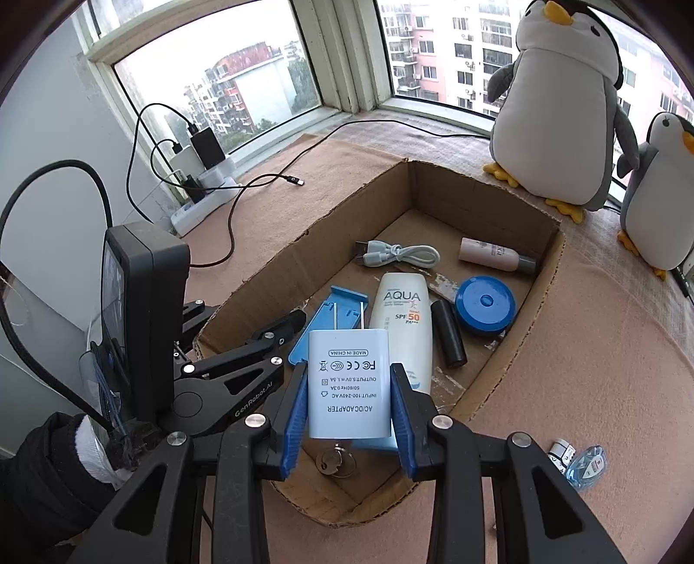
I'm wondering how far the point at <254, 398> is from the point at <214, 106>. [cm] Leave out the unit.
50.8
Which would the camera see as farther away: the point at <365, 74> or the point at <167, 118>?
point at <365, 74>
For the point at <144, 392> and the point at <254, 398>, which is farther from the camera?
point at <254, 398>
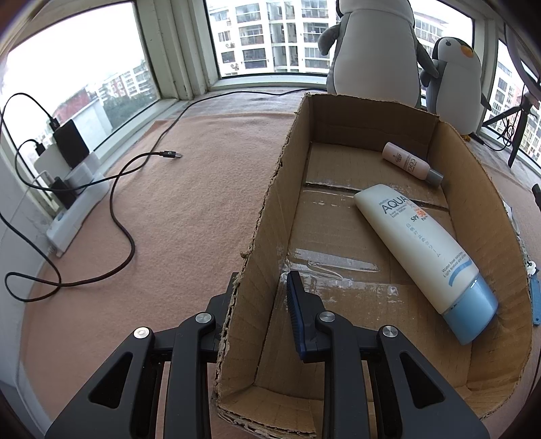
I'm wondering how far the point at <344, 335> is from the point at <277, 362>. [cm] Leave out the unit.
5.6
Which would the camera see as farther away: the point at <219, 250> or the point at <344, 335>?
point at <219, 250>
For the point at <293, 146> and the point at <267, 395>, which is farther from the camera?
point at <293, 146>
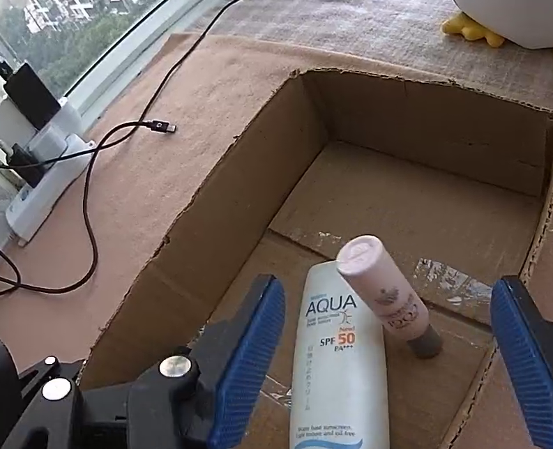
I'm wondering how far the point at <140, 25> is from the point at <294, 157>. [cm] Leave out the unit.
38.7
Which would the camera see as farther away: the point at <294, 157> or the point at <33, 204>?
point at <33, 204>
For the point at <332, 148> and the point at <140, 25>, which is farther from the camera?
point at <140, 25>
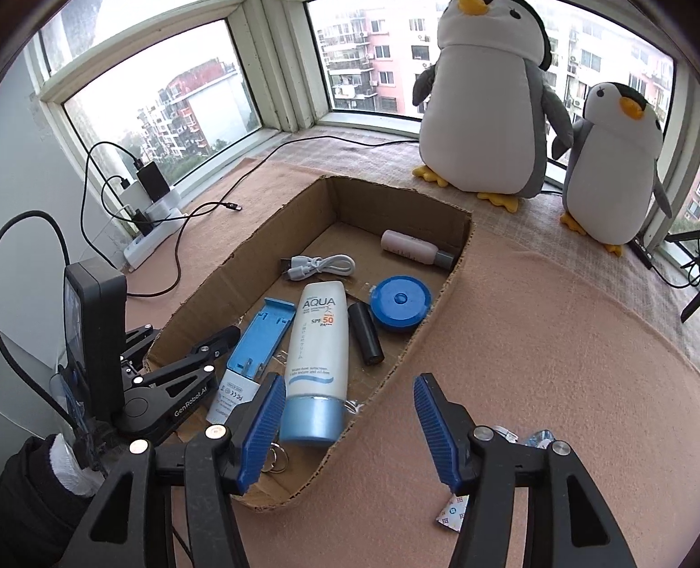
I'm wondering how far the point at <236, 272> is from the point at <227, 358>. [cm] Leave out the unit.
7.9
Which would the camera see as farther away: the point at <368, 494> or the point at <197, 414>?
point at <197, 414>
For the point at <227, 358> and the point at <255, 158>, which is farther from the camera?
point at <255, 158>
